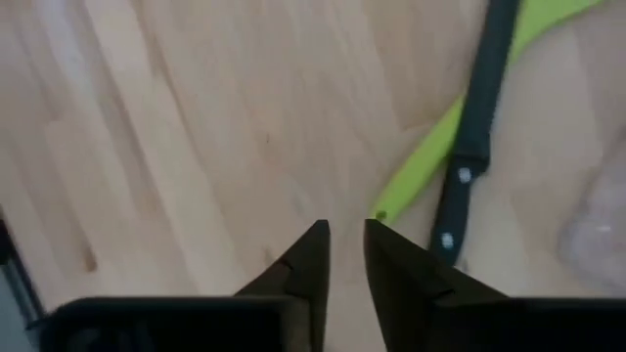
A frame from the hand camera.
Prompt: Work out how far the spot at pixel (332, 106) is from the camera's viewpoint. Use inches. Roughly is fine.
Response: 8 inches.

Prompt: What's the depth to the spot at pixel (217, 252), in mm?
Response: 239 millimeters.

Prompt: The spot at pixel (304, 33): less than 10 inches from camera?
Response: Yes.

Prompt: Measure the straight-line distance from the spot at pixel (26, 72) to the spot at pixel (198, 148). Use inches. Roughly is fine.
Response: 7 inches.

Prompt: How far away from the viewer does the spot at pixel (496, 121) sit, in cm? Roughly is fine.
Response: 17 centimeters.

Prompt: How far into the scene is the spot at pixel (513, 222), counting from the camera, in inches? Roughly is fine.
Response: 7 inches.

